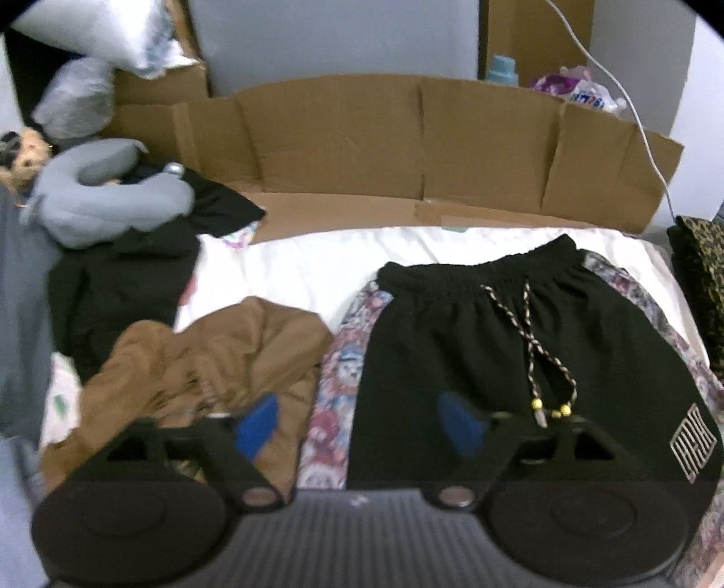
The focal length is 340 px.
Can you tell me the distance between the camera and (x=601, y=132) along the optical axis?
0.345 metres

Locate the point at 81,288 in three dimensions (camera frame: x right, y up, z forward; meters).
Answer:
(-0.392, 0.045, 0.348)

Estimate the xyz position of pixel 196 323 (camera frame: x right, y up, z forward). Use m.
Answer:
(-0.195, -0.003, 0.363)

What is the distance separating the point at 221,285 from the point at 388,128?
33.9 cm

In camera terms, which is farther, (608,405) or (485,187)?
(485,187)

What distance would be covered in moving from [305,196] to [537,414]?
1.684 feet

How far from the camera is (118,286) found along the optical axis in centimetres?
33.6

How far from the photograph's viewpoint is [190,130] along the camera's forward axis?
468mm

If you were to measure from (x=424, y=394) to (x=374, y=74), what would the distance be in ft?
1.431

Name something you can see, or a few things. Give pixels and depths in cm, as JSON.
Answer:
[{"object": "grey neck pillow", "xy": [113, 203], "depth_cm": 33.8}, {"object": "crumpled brown garment", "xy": [217, 358], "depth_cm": 33.3}]

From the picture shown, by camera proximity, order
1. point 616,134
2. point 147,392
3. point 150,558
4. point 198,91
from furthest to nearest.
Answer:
point 198,91 → point 616,134 → point 147,392 → point 150,558

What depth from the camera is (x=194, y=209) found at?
48.3 cm

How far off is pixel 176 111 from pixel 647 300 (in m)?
0.797

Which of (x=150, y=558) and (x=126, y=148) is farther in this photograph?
(x=126, y=148)

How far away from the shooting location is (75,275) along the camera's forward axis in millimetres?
340

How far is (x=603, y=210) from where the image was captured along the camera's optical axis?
17.70 inches

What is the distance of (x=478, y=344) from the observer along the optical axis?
1.123 ft

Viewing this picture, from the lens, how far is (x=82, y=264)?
34.4 centimetres
